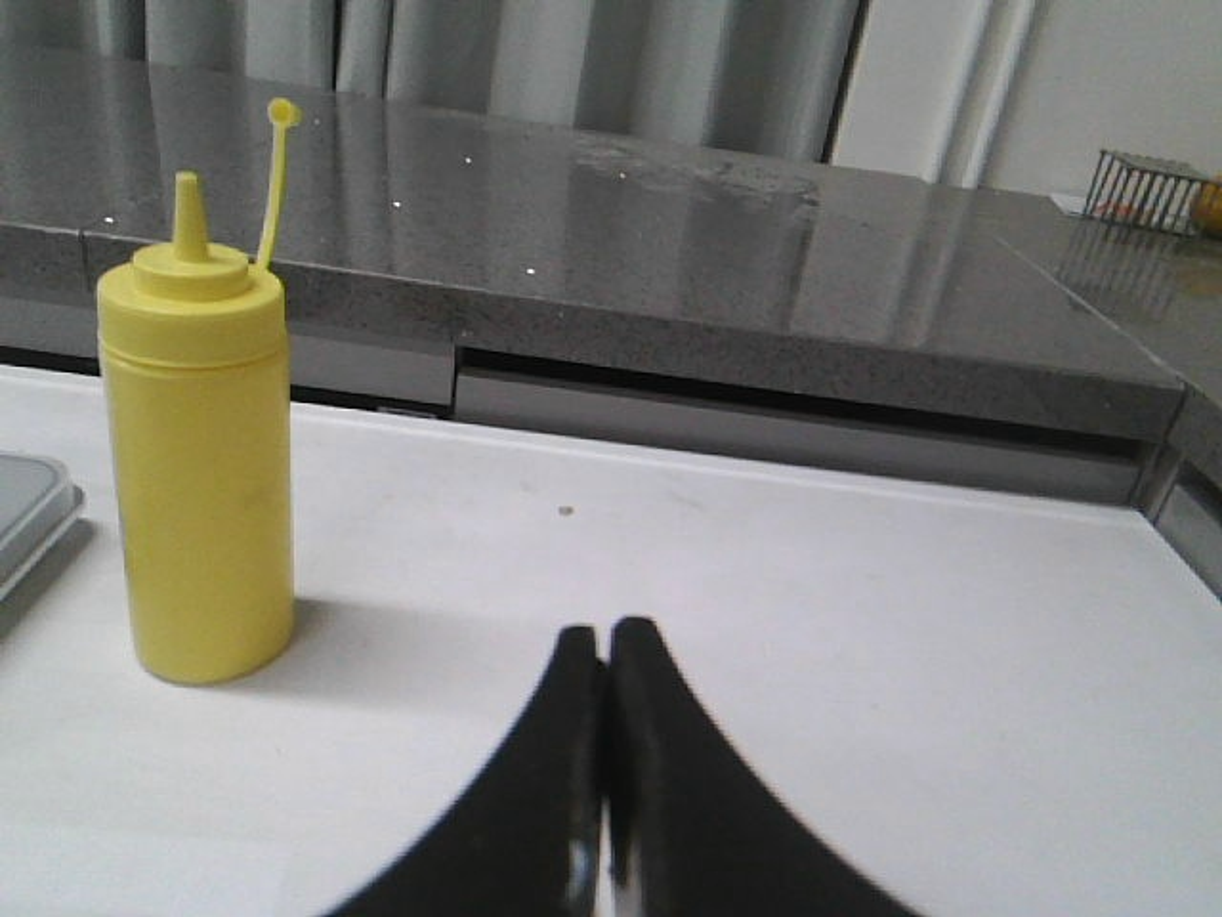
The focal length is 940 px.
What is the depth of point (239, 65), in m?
1.124
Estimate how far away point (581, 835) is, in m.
0.071
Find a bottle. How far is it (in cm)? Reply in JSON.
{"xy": [193, 335], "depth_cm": 30.9}
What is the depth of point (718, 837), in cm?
7.0
